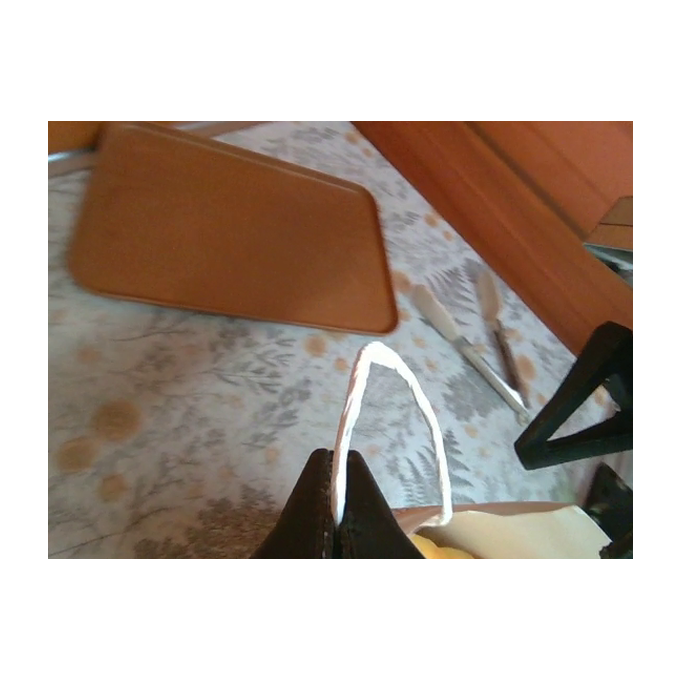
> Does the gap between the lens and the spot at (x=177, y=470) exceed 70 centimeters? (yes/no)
No
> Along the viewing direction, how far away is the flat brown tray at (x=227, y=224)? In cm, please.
About 49.5 centimeters
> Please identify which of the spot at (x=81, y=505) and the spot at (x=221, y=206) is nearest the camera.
The spot at (x=81, y=505)
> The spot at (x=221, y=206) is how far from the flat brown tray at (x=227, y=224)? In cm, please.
About 2.9 centimeters
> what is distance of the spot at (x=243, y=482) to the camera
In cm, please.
About 37.6 centimeters
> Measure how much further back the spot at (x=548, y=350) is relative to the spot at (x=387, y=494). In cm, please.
About 24.8 centimeters
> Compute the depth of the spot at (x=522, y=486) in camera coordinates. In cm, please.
About 52.6 centimeters
